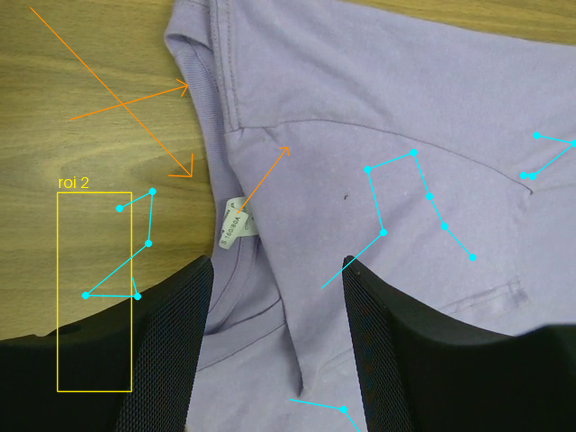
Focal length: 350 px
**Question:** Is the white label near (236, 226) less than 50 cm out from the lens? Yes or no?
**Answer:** Yes

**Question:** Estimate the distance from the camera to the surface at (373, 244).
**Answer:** From the look of it, the surface at (373, 244) is 24.5 cm from the camera.

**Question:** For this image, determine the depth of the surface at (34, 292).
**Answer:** The distance from the camera to the surface at (34, 292) comes out to 18.8 cm.

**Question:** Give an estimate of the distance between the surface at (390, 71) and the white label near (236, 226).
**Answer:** Between the surface at (390, 71) and the white label near (236, 226), the distance is 14.4 cm.

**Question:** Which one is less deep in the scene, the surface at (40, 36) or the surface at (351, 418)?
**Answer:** Checking the surface at (40, 36) against the surface at (351, 418), the one with less depth is the surface at (40, 36).

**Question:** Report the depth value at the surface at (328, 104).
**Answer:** In this image, the depth of the surface at (328, 104) is roughly 22.3 cm.

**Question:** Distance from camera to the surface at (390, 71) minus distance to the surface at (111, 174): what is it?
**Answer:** From the camera, the surface at (390, 71) is more distant than the surface at (111, 174) by 4.1 cm.

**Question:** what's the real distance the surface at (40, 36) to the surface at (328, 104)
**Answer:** Taking depth into account, the surface at (40, 36) and the surface at (328, 104) are 15.8 cm apart.

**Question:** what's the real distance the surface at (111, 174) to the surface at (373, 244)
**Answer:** The real-world distance between the surface at (111, 174) and the surface at (373, 244) is approximately 17.0 cm.

